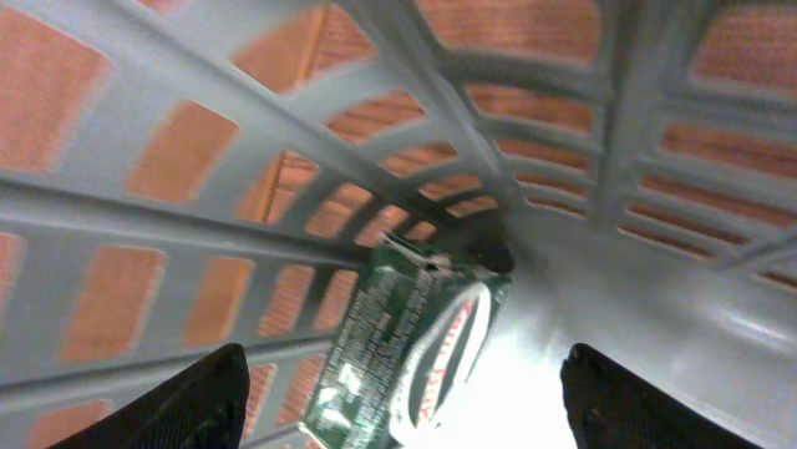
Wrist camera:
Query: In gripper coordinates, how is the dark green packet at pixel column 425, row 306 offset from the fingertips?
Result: right: 0.7 cm / up: 0.4 cm / forward: 1.9 cm
